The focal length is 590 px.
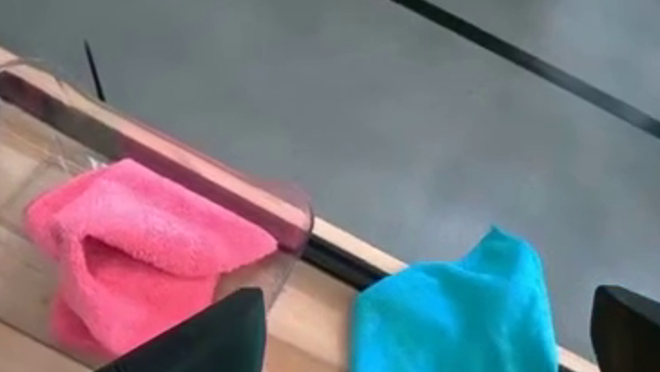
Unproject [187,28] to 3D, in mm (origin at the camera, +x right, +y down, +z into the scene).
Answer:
(-408, -455, 1766)

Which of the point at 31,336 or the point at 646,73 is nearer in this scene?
the point at 31,336

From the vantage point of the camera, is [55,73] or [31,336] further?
[55,73]

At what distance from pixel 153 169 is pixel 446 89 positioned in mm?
1387

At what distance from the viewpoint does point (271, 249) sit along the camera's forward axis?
49.4 cm

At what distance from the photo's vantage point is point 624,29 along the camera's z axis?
204.7cm

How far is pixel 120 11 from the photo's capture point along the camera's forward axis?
5.796 feet

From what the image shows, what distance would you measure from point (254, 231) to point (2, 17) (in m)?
1.54

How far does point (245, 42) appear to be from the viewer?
176.9 cm

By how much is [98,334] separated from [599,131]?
171.2cm

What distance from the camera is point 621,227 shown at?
162.4 centimetres

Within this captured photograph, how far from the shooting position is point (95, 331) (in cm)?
44.3

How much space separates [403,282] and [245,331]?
16.17 inches

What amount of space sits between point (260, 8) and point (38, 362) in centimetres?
155.5

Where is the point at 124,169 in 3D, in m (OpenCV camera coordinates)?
(-0.168, -0.013, 0.500)

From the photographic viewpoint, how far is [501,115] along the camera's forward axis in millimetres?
1769

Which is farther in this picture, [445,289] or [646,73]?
[646,73]

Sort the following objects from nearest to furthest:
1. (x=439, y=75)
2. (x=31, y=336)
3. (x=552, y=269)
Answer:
(x=31, y=336), (x=552, y=269), (x=439, y=75)

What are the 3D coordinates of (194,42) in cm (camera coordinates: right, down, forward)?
(-38.2, -40.9, 174.3)

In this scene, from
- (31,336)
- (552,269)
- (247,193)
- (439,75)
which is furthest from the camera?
(439,75)

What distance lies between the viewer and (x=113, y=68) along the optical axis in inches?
65.36

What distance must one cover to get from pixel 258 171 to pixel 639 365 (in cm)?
149.2

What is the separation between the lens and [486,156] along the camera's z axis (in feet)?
5.52
